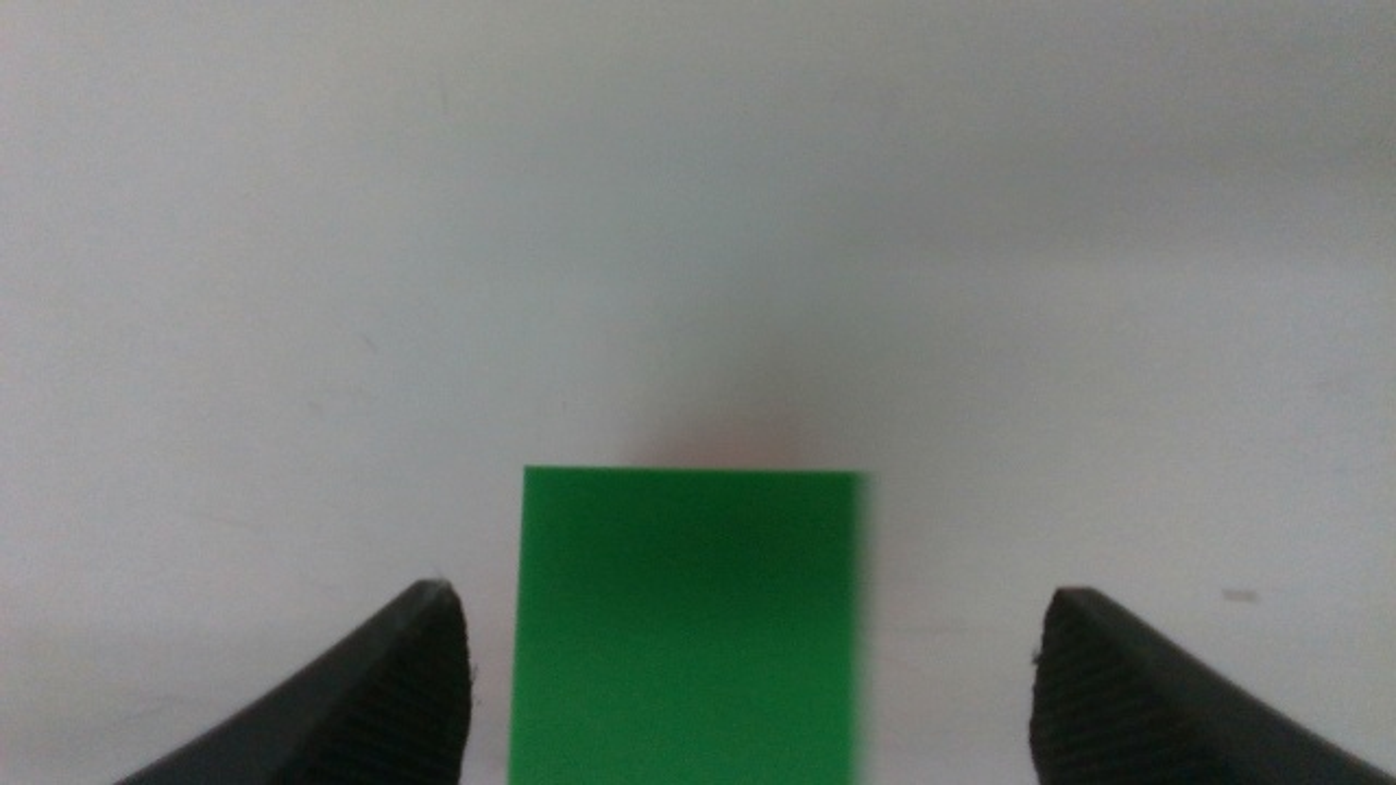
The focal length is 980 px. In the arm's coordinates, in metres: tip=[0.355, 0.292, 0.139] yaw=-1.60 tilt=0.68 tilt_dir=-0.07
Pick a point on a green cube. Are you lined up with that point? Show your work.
Green cube: pixel (688, 622)
Spot straight below the gripper: (733, 673)
Gap right in the image: about -0.007 m
Gap up in the image: about 0.008 m
Image right, in the arm's axes = (cos(yaw), sin(yaw)) = (cos(-1.60), sin(-1.60)) = (-0.029, -1.000)
Image up, in the arm's axes = (-sin(yaw), cos(yaw)) = (1.000, -0.029)
Move = gap right * image right + gap up * image up = -0.007 * (-0.029, -1.000) + 0.008 * (1.000, -0.029) = (0.008, 0.007) m
New position = tip + move = (0.355, 0.292) + (0.008, 0.007) = (0.363, 0.299) m
Distance to move = sqrt(0.008^2 + 0.007^2) = 0.011 m
Lined up (within 0.02 m)? 0.011 < 0.02, so yes
